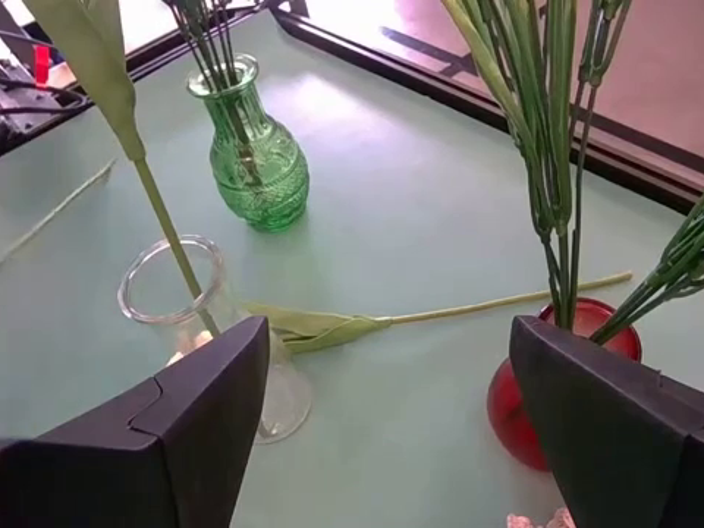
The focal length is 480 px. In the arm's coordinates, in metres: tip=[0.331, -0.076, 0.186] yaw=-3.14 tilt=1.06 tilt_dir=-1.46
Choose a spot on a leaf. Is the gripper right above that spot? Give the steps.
Leaf: pixel (311, 330)
Where the gripper would land: (444, 518)
Gap right in the picture ≈ -0.075 m
Gap up in the picture ≈ 0.111 m
Picture right, in the arm's axes = (cos(yaw), sin(yaw)) = (cos(-3.14), sin(-3.14)) = (-1.000, -0.002)
Picture up, in the arm's axes = (-sin(yaw), cos(yaw)) = (0.002, -1.000)
Move = gap right · picture right + gap up · picture up = -0.075 · (-1.000, -0.002) + 0.111 · (0.002, -1.000) = (0.075, -0.111) m
Target = tip + move = (0.331, -0.076) + (0.075, -0.111) = (0.406, -0.187) m
Length of the move = √(0.075² + (-0.111)²) = 0.134 m
Lined up (within 0.02 m)? 0.134 ≥ 0.02, so no
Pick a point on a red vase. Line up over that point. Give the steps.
Red vase: pixel (511, 424)
Where the gripper would land: (444, 518)
Gap right in the picture ≈ 0.040 m
Gap up in the picture ≈ 0.038 m
Picture right, in the arm's axes = (cos(yaw), sin(yaw)) = (cos(-3.14), sin(-3.14)) = (-1.000, -0.002)
Picture up, in the arm's axes = (-sin(yaw), cos(yaw)) = (0.002, -1.000)
Move = gap right · picture right + gap up · picture up = 0.040 · (-1.000, -0.002) + 0.038 · (0.002, -1.000) = (-0.040, -0.038) m
Target = tip + move = (0.331, -0.076) + (-0.040, -0.038) = (0.291, -0.114) m
Length of the move = √((-0.040)² + (-0.038)²) = 0.055 m
Lined up already (within 0.02 m)? 0.055 ≥ 0.02, so no
